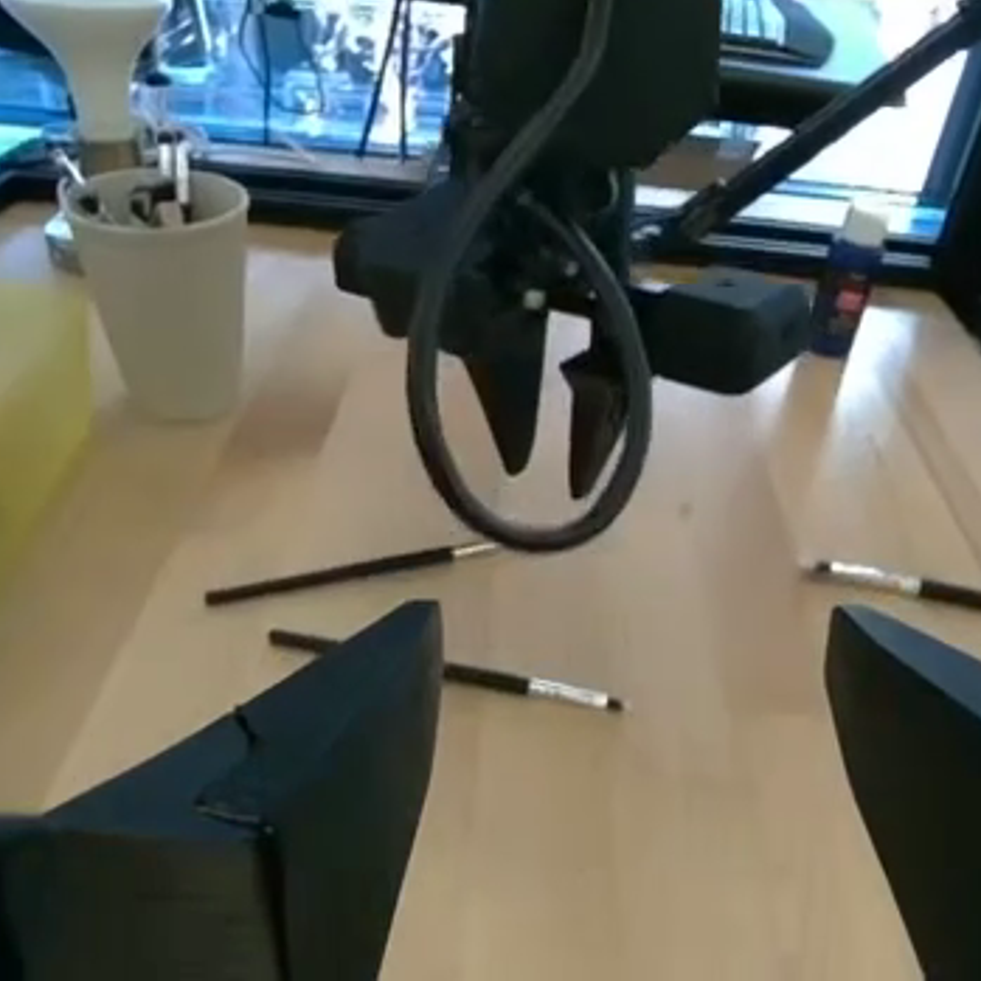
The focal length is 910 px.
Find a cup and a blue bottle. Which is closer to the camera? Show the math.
Cup: at (167, 274), depth ≈ 41.5 cm
Blue bottle: at (855, 251), depth ≈ 56.3 cm
Depths: 41.5 < 56.3
Closer: cup
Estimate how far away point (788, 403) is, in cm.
55.1
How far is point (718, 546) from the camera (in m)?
0.433
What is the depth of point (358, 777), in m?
0.075
